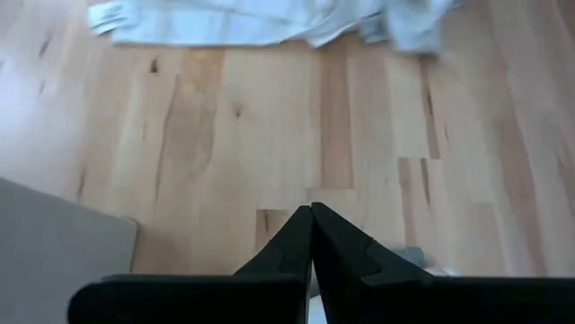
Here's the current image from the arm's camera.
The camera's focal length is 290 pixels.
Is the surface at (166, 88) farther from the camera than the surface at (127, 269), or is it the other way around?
The surface at (166, 88).
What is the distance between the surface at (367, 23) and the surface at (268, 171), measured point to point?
0.207 m.
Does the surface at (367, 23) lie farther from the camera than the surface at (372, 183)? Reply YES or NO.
YES.
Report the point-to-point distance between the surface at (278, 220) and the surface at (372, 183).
0.092 m.
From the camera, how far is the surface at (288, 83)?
0.298 m.
